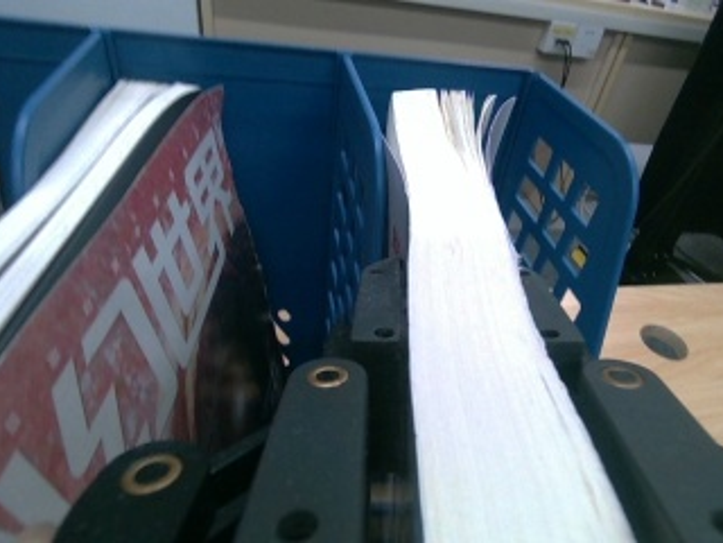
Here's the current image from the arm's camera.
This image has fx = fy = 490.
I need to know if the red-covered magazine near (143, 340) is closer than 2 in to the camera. no
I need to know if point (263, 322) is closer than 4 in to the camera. no
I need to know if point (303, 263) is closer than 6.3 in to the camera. no
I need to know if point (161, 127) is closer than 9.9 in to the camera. yes
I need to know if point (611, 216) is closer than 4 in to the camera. no
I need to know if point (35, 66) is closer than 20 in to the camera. yes
